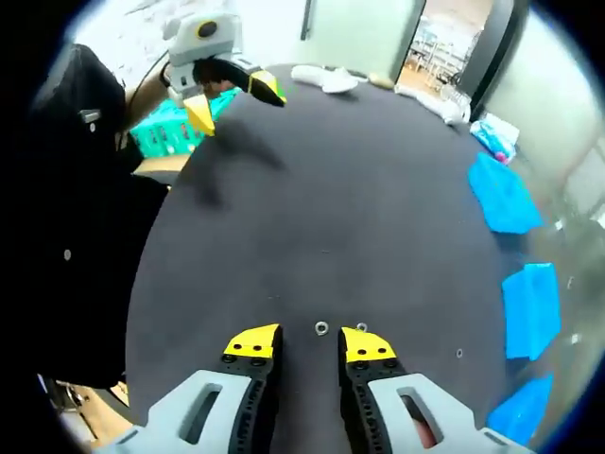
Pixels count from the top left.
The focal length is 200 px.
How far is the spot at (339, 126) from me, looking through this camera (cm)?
~25.5 cm
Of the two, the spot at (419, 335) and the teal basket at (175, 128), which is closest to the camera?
the spot at (419, 335)
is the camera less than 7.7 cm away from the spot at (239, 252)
no
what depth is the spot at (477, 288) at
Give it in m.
~0.165 m
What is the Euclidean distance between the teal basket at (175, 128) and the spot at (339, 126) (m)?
~1.313 m
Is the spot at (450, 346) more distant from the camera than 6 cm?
yes
